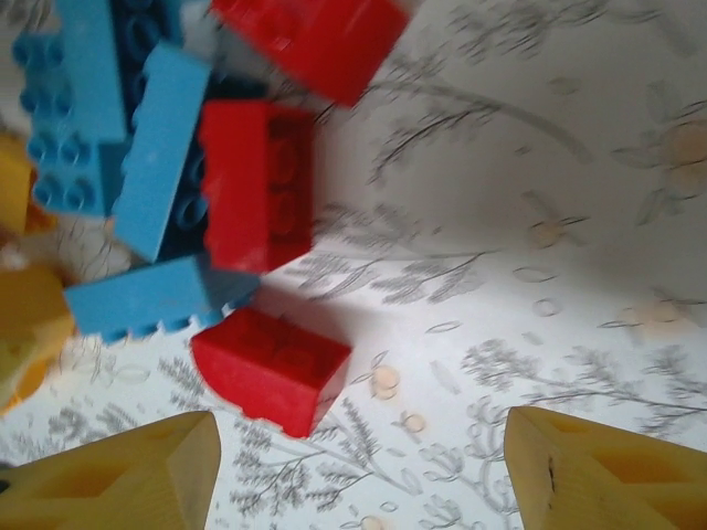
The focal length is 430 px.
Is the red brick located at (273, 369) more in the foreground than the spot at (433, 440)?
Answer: Yes.
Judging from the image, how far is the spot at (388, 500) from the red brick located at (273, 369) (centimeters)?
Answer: 8.1
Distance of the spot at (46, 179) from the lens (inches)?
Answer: 6.3
